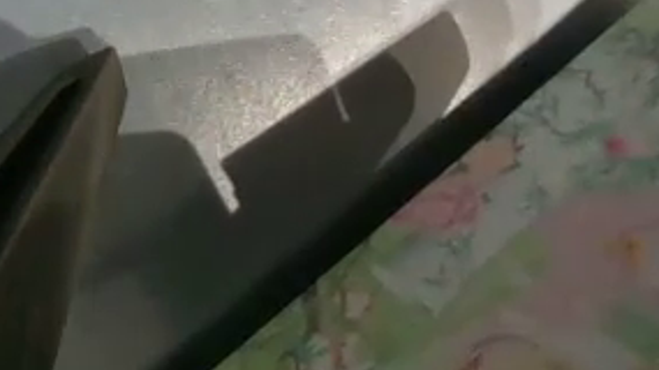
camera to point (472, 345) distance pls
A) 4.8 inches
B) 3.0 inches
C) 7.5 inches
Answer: A
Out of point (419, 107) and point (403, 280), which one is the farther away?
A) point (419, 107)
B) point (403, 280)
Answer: A
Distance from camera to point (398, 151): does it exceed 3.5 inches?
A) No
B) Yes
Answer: B
